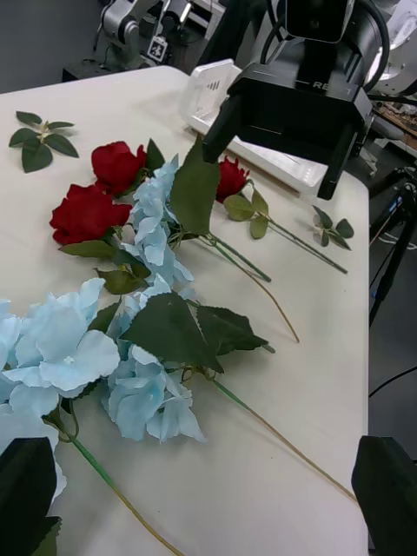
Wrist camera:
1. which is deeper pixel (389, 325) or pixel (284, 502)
pixel (389, 325)
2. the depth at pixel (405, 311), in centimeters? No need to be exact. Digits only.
236
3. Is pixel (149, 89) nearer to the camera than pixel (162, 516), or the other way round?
pixel (162, 516)
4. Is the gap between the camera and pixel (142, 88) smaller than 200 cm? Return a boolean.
true
